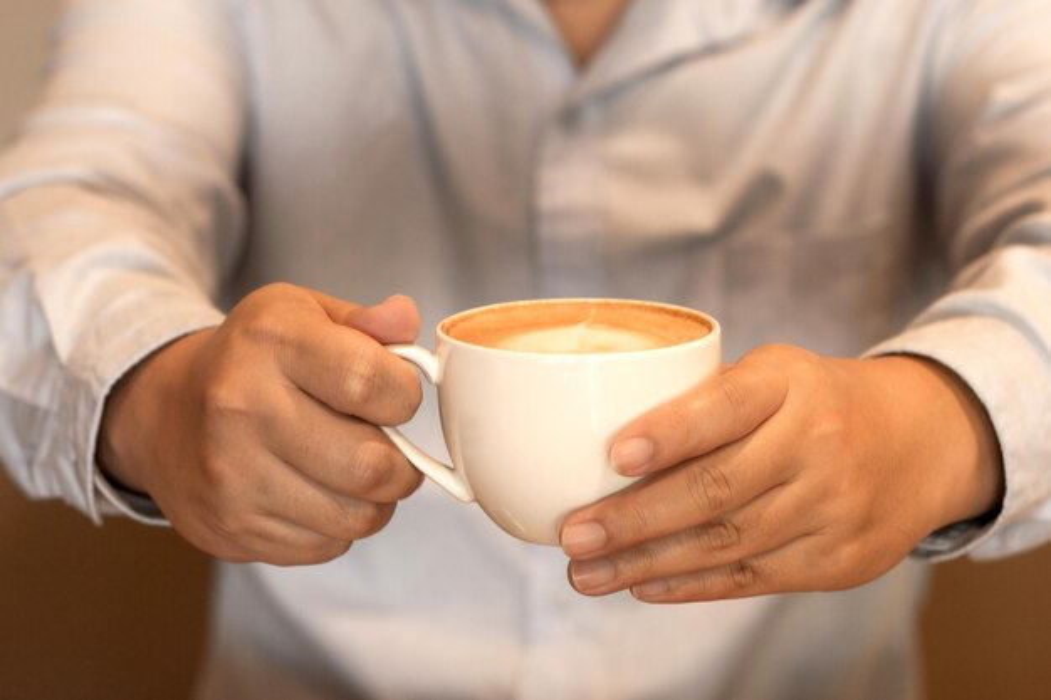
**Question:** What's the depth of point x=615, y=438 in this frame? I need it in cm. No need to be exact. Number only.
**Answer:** 58

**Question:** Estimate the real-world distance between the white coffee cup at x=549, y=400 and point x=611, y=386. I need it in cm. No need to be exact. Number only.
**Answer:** 2

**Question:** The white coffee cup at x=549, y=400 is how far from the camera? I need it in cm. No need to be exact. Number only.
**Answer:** 57

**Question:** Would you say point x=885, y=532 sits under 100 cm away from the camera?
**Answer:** yes

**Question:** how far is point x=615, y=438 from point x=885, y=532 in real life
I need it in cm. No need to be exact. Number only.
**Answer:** 14

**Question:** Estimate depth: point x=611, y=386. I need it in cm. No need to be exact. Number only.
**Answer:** 57

